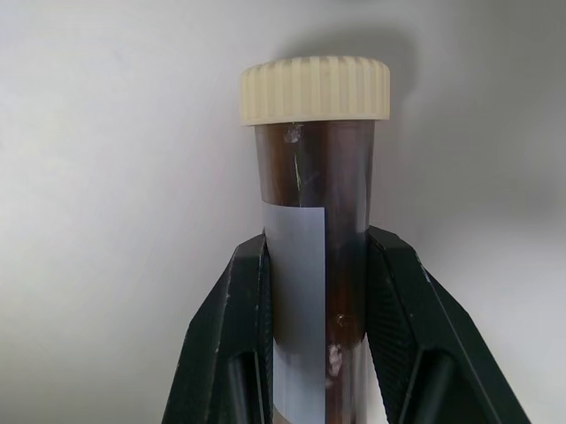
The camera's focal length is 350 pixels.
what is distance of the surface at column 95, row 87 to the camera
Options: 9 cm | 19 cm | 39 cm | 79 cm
9 cm

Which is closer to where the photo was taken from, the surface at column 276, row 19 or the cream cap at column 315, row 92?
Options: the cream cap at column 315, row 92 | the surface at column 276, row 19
the cream cap at column 315, row 92

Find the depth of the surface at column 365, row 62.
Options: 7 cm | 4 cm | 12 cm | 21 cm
7 cm

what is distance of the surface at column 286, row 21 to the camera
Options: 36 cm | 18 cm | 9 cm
9 cm

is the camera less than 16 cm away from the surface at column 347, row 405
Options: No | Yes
Yes

